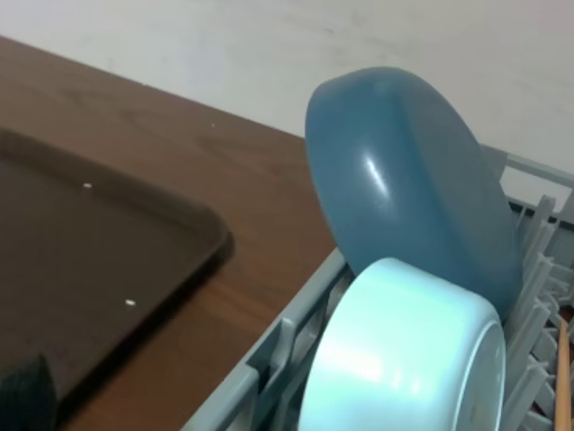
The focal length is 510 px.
Operator: Is it the case that pixel (484, 266) is closer to the camera than pixel (290, 50)?
Options: No | Yes
Robot: Yes
Operator: In terms of depth, which comes first from the camera: pixel (232, 266) or pixel (512, 285)?
Options: pixel (512, 285) | pixel (232, 266)
Robot: pixel (512, 285)
Operator: Camera-wise, pixel (115, 45) or pixel (67, 129), which is closer?
Options: pixel (67, 129) | pixel (115, 45)
Robot: pixel (67, 129)
Operator: Could you check if pixel (523, 299) is closer to the camera than 20 inches?
Options: Yes | No
Robot: Yes
